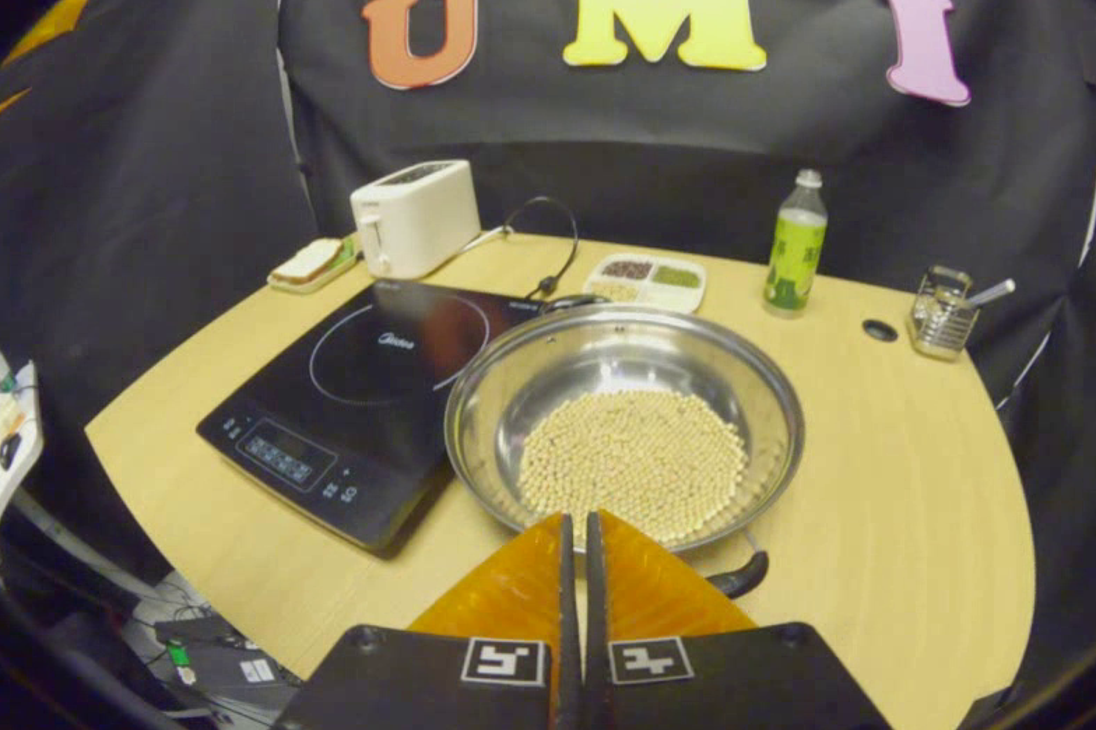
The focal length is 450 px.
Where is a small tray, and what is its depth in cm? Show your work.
Pixel: (659, 281)
Opposite edges: (592, 271), (704, 289)
Size in the image = √((704 - 592)² + (289 - 271)²) = 113 px
Actual size ≈ 16.5 cm
Depth = focal length · actual size / size in the image = 450 · 16.5 / 113 = 65.7 cm
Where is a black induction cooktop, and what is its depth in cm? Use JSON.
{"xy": [329, 425], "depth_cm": 34.0}
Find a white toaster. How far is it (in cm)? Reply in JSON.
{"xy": [417, 218], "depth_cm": 62.5}
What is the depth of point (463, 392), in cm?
34.7
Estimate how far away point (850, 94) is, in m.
0.54
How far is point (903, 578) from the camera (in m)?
0.23
